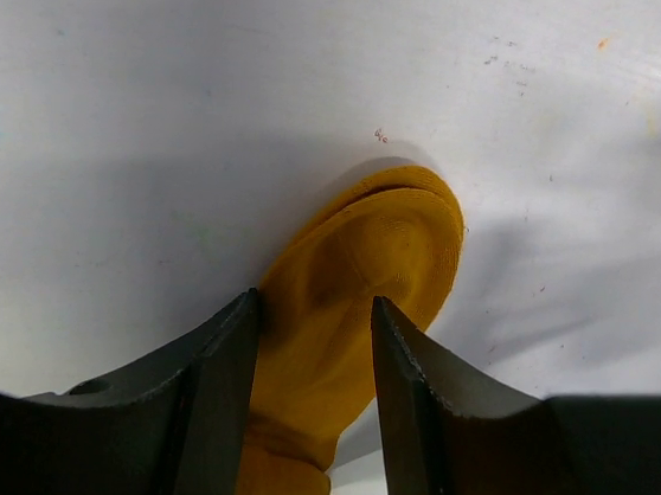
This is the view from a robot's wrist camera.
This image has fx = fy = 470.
Q1. What depth does the camera see the mustard sock located at [365, 275] at?
A1. Roughly 6.4 inches

Q2. Range to the spot at [1, 296]?
A2. Roughly 4.5 inches

Q3. Find the distance between the spot at [512, 116] and the camera.
A3. Roughly 6.8 inches

Q4. Which has the larger depth value, the spot at [379, 161] or the spot at [615, 372]?
A4. The spot at [615, 372]

Q5. depth from camera for the spot at [218, 275]
A5. Roughly 5.6 inches

